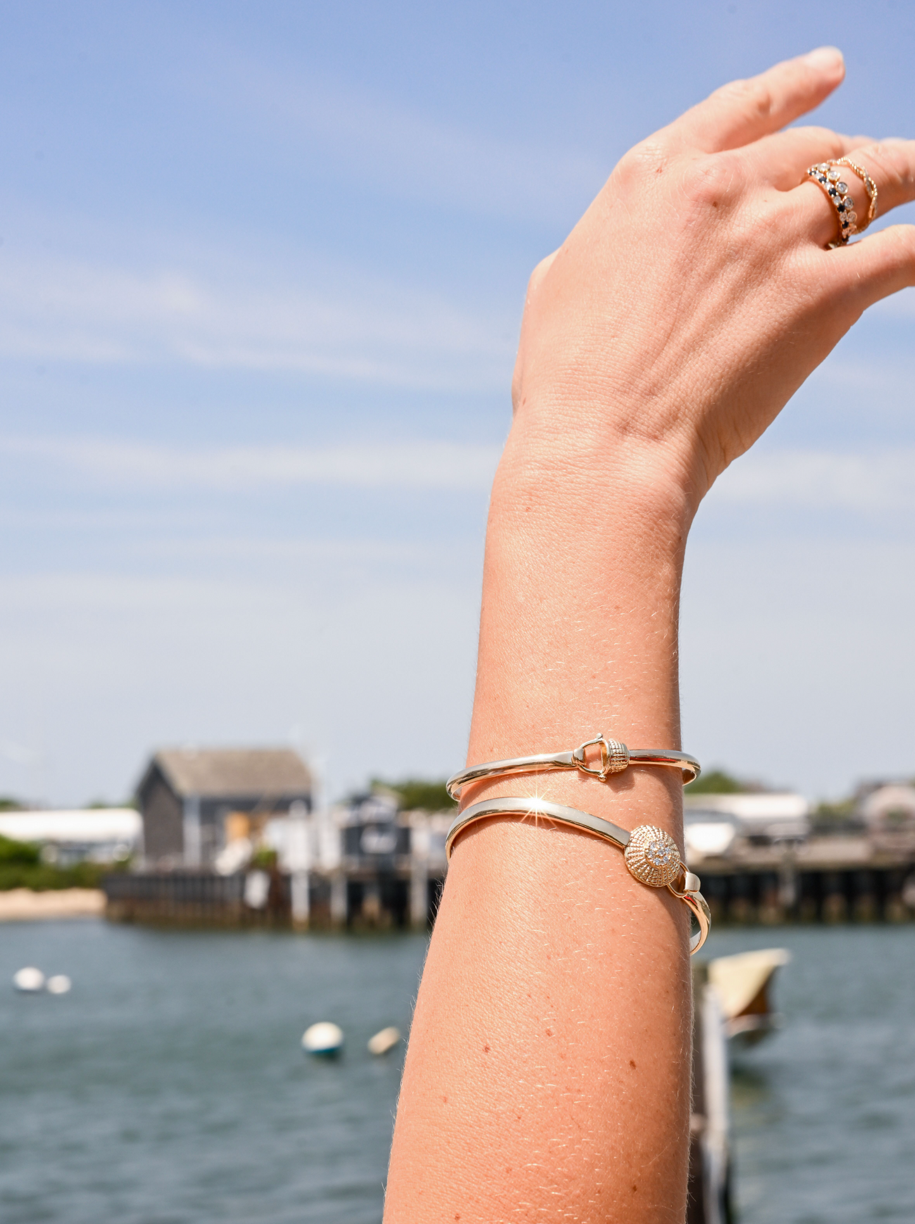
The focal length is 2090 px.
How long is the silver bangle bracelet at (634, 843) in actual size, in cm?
About 5.8 cm.
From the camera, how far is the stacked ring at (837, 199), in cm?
About 55.5 cm.
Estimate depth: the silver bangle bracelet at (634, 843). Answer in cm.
About 50.7 cm.
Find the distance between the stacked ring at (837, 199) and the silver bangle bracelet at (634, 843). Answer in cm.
About 18.2 cm.
